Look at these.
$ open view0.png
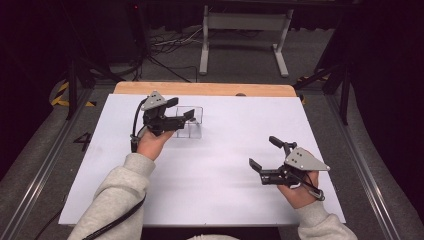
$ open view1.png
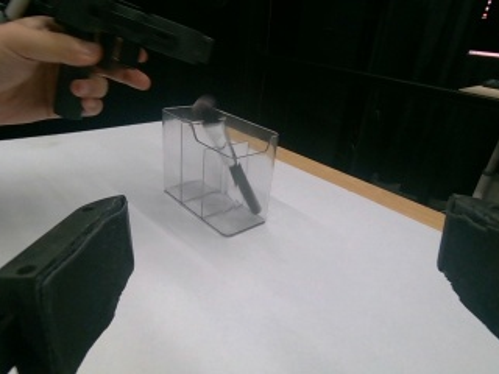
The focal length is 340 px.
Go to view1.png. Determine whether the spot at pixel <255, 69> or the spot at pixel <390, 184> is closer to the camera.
the spot at pixel <255, 69>
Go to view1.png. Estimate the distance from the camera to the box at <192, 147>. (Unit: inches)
13.6 inches
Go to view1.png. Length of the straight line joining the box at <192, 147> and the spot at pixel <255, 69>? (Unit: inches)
50.9 inches
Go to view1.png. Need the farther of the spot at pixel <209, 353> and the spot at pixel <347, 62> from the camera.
the spot at pixel <347, 62>
